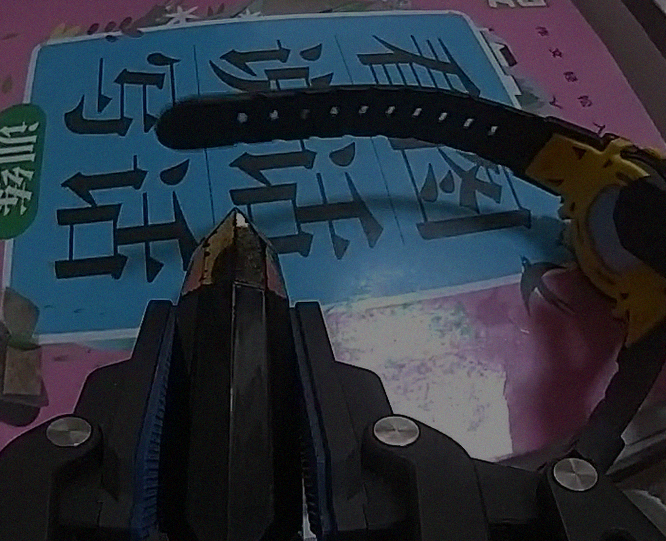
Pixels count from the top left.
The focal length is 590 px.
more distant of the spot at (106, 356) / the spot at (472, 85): the spot at (472, 85)
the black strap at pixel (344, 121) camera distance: 15 cm
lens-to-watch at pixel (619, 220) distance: 13 cm
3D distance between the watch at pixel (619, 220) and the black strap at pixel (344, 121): 8 cm
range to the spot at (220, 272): 11 cm
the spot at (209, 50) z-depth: 19 cm
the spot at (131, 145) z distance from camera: 16 cm
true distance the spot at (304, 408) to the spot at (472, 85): 14 cm
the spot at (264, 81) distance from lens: 18 cm
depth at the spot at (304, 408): 9 cm
